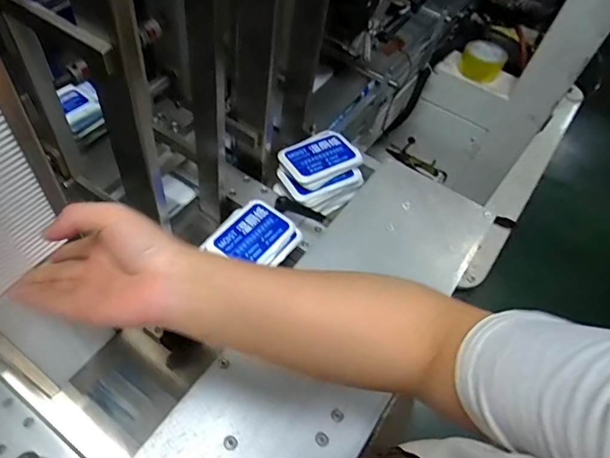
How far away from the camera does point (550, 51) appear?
98.9cm

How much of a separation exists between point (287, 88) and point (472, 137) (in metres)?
0.655

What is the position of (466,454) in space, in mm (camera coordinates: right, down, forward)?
(88, 123, 251)

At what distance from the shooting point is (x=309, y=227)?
62.8 centimetres

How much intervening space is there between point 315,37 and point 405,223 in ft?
0.928

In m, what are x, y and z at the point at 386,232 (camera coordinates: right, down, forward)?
(0.112, 0.006, 0.642)

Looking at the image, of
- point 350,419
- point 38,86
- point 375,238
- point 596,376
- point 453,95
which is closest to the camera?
point 596,376

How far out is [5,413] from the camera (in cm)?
43.3

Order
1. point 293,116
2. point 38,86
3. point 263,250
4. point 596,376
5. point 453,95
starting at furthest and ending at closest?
point 453,95 → point 293,116 → point 263,250 → point 38,86 → point 596,376

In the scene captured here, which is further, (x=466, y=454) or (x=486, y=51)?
(x=486, y=51)

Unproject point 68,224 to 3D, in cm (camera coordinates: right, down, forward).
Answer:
(-16.1, -0.3, 29.5)

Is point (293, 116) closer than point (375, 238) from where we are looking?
No

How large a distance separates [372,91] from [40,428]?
77.0 cm

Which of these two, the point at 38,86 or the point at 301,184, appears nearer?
the point at 38,86

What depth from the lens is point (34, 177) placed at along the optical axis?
31.8 cm

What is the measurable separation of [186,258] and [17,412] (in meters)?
0.305

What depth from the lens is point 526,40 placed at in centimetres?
115.8

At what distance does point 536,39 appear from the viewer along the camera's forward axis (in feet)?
3.727

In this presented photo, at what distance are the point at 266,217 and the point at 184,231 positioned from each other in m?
0.148

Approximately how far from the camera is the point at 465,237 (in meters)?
0.652

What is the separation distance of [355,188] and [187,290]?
44.8cm

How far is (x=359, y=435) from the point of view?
47.0cm

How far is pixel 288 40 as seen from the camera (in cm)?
64.8
